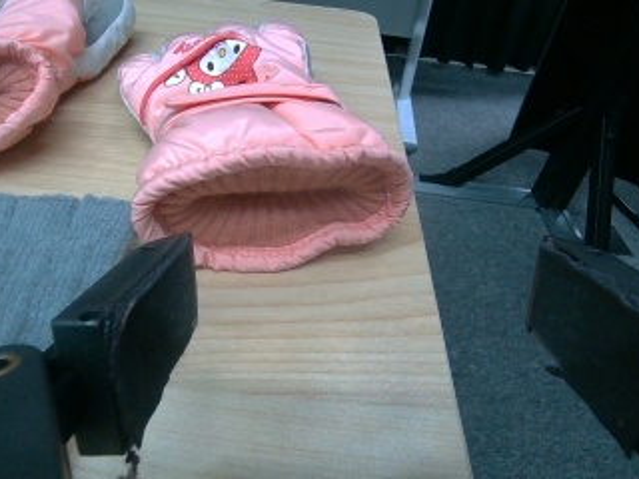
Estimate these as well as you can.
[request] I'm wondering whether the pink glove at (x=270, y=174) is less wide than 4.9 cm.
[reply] no
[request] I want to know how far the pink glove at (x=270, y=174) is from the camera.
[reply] about 138 mm
